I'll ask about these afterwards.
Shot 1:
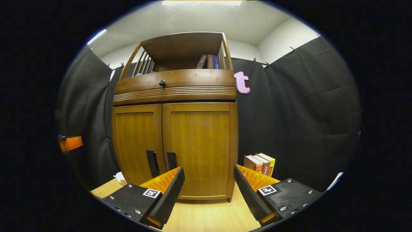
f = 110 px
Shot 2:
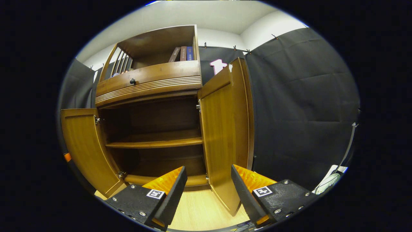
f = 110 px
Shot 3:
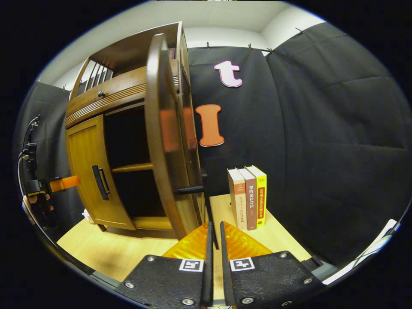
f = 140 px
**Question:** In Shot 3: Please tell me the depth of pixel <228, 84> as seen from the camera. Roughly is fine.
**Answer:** 37 inches

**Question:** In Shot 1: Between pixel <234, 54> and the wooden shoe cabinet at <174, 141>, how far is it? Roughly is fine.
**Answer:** 76 inches

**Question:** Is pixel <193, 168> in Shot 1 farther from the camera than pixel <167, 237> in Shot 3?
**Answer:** No

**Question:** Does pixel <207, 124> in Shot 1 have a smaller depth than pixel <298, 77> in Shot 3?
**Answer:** Yes

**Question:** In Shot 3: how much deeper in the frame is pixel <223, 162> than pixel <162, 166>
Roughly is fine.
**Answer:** 36 inches

